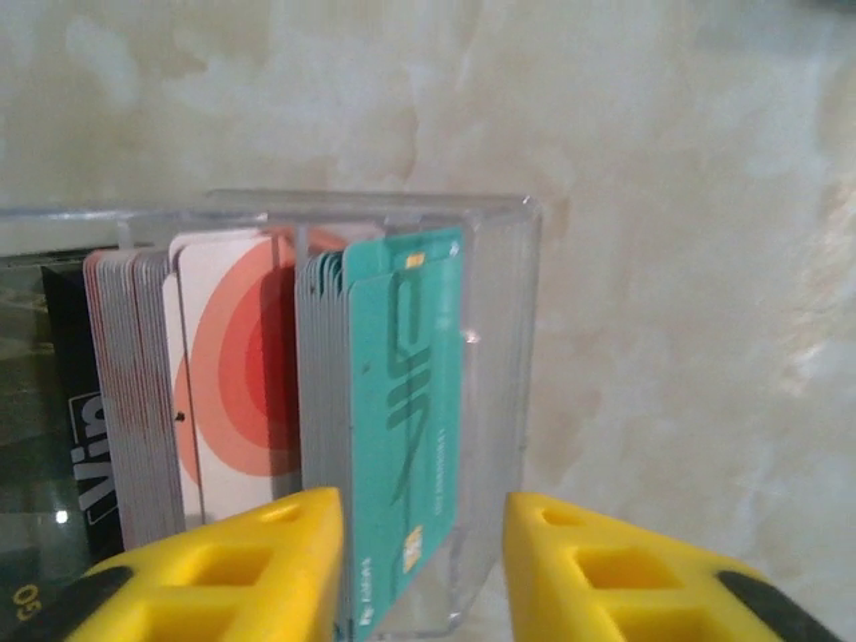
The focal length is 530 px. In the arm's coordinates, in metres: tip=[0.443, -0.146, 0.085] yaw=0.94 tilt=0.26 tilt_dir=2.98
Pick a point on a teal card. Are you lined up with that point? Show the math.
Teal card: at (401, 388)
Spot straight below the gripper: (443, 424)
Error right in the picture ≈ -0.008 m
Error up in the picture ≈ 0.014 m
Picture right, in the arm's axes = (cos(yaw), sin(yaw)) = (cos(0.94), sin(0.94)) = (0.590, 0.808)
Picture up, in the arm's axes = (-sin(yaw), cos(yaw)) = (-0.808, 0.590)
Move = error right × picture right + error up × picture up = -0.008 × (0.590, 0.808) + 0.014 × (-0.808, 0.590) = (-0.016, 0.002) m
Goal = tip + move = (0.443, -0.146) + (-0.016, 0.002) = (0.427, -0.144) m
Length of the move = √((-0.016)² + 0.002²) = 0.016 m
Lined up (within 0.02 m)? 0.016 < 0.02, so yes
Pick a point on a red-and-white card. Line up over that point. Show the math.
Red-and-white card: at (234, 375)
Spot straight below the gripper: (443, 424)
Error right in the picture ≈ -0.037 m
Error up in the picture ≈ 0.023 m
Picture right, in the arm's axes = (cos(yaw), sin(yaw)) = (cos(0.94), sin(0.94)) = (0.590, 0.808)
Picture up, in the arm's axes = (-sin(yaw), cos(yaw)) = (-0.808, 0.590)
Move = error right × picture right + error up × picture up = -0.037 × (0.590, 0.808) + 0.023 × (-0.808, 0.590) = (-0.040, -0.016) m
Goal = tip + move = (0.443, -0.146) + (-0.040, -0.016) = (0.403, -0.162) m
Length of the move = √((-0.040)² + (-0.016)²) = 0.043 m
Already lined up (within 0.02 m)? 0.043 ≥ 0.02, so no
